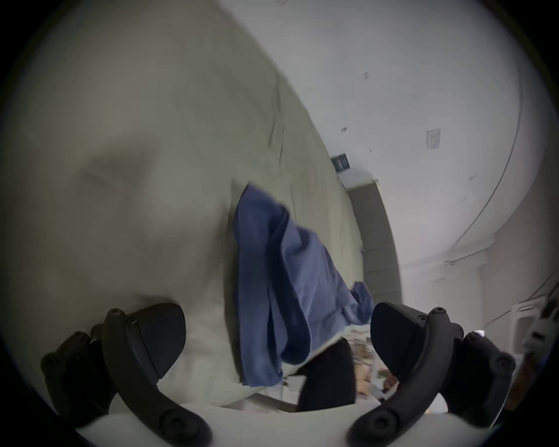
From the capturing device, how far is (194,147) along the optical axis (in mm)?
109

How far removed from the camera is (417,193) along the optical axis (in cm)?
145.4

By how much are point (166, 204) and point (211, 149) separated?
0.07m

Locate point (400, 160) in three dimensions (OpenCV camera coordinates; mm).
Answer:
(1093, -579, 1173)

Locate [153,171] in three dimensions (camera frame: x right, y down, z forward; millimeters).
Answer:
(-77, -32, 79)

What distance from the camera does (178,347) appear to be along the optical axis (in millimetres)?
55

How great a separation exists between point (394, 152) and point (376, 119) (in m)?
0.38

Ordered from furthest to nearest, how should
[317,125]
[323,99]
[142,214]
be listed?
[317,125], [323,99], [142,214]

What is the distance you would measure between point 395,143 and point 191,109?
4.914 feet

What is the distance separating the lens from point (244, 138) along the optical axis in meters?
0.18

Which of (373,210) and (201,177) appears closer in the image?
(201,177)

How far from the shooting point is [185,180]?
99mm

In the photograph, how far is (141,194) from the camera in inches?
2.80

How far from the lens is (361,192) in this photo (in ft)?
4.44

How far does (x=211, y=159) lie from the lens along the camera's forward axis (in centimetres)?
12.5

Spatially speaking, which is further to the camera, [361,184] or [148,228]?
[361,184]

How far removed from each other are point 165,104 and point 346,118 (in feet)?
3.92

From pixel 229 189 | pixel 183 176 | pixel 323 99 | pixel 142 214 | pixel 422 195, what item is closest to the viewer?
pixel 142 214

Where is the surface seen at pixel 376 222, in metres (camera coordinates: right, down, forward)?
(0.763, -0.013, 1.160)

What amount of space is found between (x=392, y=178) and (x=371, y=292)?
113.0 cm

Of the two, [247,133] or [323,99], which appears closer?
[247,133]

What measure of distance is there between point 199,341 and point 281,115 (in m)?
0.44

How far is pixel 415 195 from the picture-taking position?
1.48 metres
